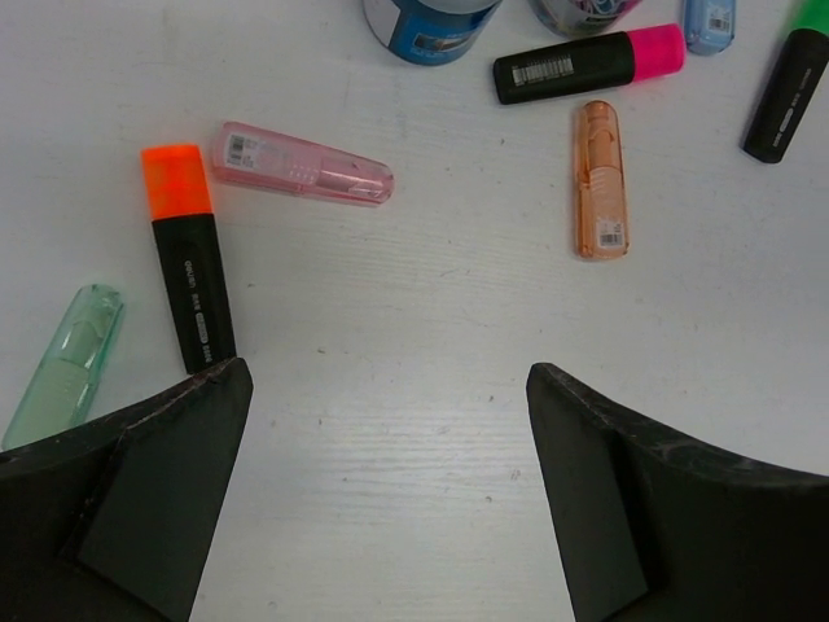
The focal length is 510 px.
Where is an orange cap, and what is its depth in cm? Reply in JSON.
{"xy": [174, 169], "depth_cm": 22.7}
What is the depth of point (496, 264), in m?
0.27
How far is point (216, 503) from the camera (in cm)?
12.5
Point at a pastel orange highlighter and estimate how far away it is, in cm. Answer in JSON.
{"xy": [602, 239], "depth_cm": 26.9}
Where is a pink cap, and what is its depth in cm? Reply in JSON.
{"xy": [661, 44], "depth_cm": 26.8}
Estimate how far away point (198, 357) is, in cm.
23.5
